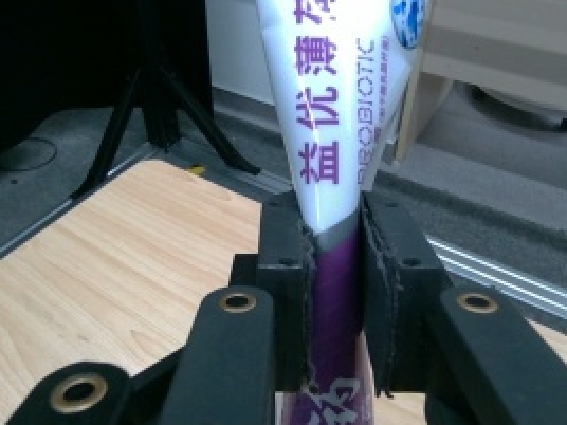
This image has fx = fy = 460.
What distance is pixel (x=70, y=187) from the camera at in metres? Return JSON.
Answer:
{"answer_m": 1.45}
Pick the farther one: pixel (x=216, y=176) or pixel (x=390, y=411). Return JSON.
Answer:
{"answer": "pixel (x=216, y=176)"}
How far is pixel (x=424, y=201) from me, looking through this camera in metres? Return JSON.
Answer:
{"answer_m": 1.37}
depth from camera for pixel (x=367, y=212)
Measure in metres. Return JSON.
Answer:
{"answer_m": 0.10}
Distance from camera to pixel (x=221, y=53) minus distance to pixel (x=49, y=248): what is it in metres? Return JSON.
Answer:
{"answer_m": 1.18}
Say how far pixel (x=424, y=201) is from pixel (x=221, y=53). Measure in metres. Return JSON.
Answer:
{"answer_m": 0.87}
